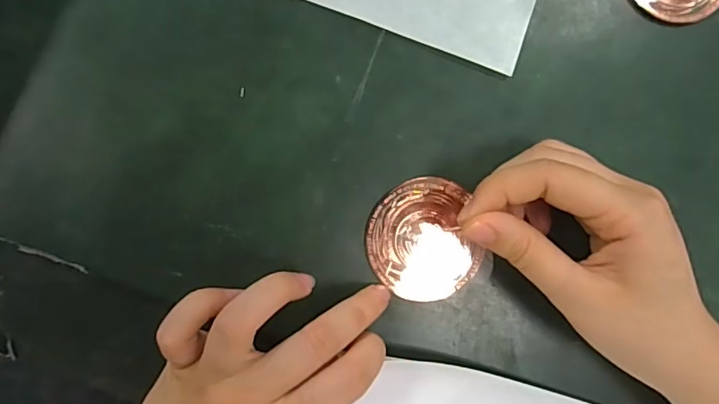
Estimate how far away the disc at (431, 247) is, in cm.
27.2
